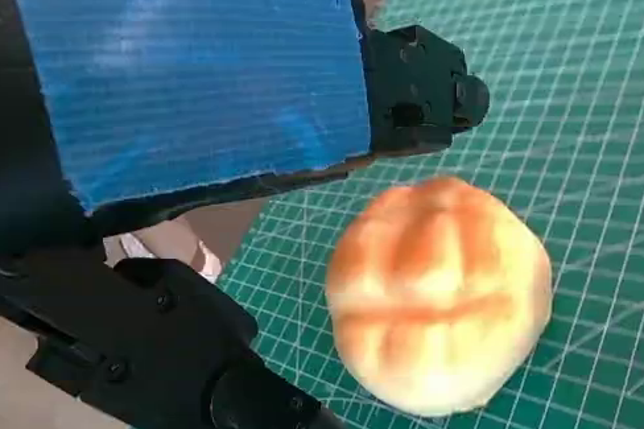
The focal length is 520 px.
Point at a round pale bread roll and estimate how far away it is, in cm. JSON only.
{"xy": [438, 293], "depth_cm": 15.3}
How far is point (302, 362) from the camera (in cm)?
21.9
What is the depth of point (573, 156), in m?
0.21
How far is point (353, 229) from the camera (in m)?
0.18
